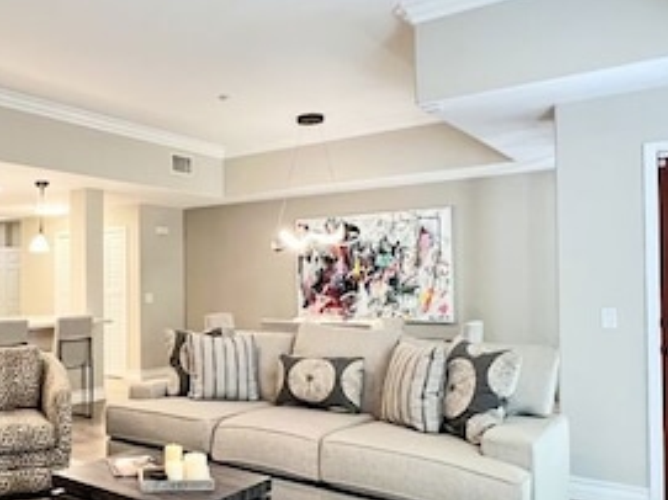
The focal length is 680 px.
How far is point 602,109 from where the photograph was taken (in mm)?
4474

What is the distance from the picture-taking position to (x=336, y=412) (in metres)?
4.04

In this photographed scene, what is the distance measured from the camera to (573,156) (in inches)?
178

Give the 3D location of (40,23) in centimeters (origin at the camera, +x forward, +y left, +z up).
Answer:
(372, 173, 134)

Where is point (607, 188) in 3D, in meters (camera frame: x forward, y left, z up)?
(4.48, -1.50, 0.35)

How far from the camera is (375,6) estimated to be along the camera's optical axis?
402 centimetres

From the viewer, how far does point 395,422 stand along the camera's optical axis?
3802mm

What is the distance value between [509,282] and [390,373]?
11.9ft

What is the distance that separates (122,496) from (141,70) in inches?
124

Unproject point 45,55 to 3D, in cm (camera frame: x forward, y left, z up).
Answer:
(424, 194, 132)

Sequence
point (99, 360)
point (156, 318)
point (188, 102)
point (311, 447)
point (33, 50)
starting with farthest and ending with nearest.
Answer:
1. point (156, 318)
2. point (99, 360)
3. point (188, 102)
4. point (33, 50)
5. point (311, 447)

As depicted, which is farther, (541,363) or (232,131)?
(232,131)

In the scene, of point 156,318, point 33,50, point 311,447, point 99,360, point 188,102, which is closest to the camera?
point 311,447

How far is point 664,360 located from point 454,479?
6.04 ft

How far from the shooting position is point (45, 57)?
4282 millimetres

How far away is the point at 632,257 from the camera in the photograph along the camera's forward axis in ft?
14.5

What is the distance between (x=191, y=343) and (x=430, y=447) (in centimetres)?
176

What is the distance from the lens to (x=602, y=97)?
4443mm

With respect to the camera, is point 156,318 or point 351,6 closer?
point 351,6

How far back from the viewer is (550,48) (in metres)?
3.90

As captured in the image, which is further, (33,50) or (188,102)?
(188,102)

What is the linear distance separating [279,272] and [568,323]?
438 centimetres

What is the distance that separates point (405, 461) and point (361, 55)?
2.79m
